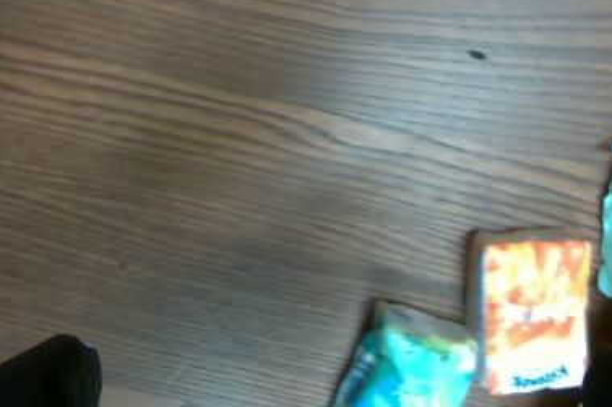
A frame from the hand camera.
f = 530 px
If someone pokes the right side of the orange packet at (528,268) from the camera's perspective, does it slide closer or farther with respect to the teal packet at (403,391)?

Closer.

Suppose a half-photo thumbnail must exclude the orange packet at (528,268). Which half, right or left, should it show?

Left.

